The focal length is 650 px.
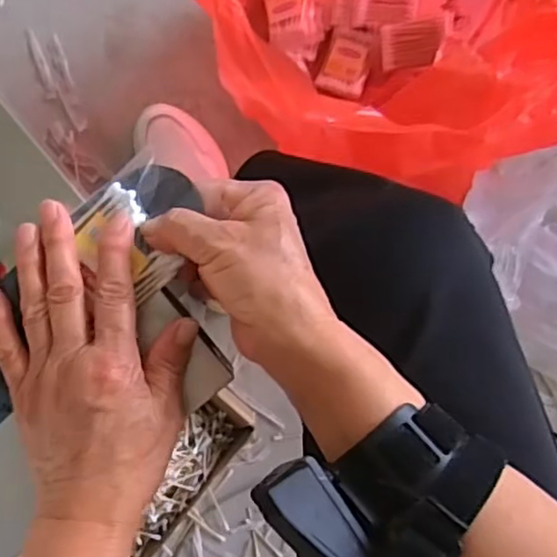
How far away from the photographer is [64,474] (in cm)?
30.3

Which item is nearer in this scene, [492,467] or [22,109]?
[492,467]

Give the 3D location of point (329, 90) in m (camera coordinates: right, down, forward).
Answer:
(0.054, -0.216, 0.797)

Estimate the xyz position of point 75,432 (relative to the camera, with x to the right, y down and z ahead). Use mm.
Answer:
(-102, 77, 307)

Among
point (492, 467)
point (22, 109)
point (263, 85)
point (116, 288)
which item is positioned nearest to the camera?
point (492, 467)

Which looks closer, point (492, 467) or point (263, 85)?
point (492, 467)

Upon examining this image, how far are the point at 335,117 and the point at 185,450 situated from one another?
0.424 meters

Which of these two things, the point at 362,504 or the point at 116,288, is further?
the point at 116,288

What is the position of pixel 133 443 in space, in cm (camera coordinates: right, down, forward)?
(-7.3, 8.3, 30.9)

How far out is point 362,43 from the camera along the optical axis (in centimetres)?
79.3

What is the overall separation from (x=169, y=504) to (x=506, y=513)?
54.6 centimetres

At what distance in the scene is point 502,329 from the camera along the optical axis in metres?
0.363

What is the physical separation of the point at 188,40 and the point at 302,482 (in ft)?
2.125

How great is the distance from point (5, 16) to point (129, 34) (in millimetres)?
150

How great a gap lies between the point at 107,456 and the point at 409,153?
41.7cm

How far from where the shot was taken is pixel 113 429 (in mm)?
305

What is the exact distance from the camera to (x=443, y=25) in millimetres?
784

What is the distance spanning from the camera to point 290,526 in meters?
0.284

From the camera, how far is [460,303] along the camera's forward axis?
0.344m

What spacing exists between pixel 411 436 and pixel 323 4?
0.628 m

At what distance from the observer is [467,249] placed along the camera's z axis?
371 millimetres

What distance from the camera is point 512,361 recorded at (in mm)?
359

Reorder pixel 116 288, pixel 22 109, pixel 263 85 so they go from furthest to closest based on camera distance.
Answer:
pixel 22 109, pixel 263 85, pixel 116 288
